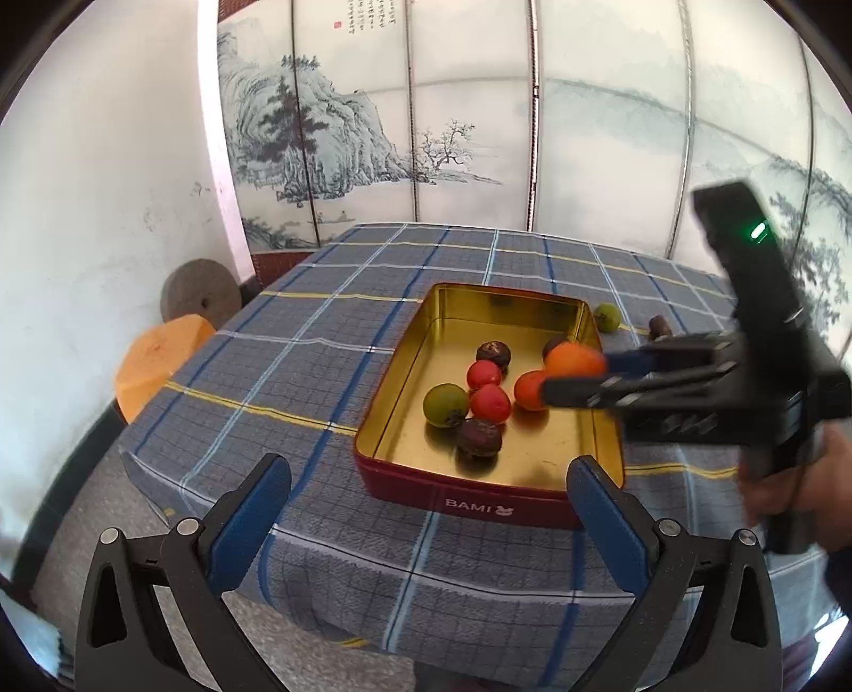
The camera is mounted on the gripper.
Which is more close to camera, the yellow-green fruit at x=445, y=402 or the orange stool at x=158, y=354? Tell me briefly.
Answer:
The yellow-green fruit.
